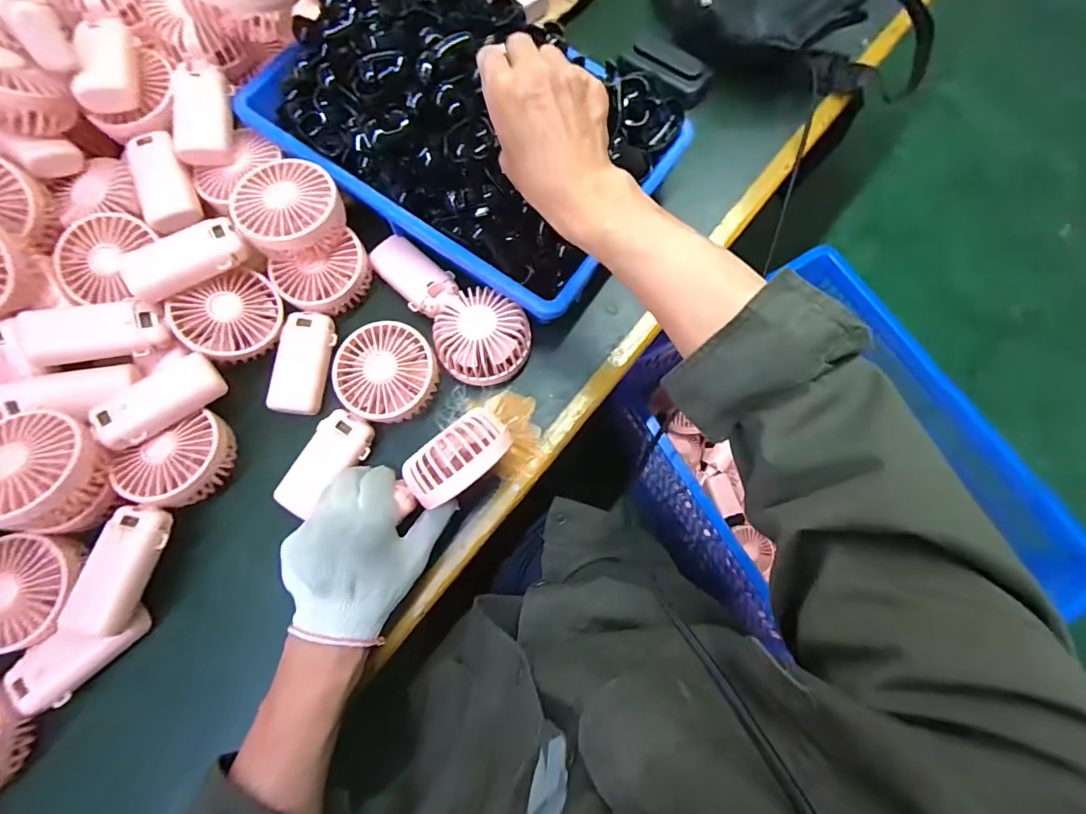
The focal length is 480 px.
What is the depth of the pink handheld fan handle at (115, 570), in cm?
37.7
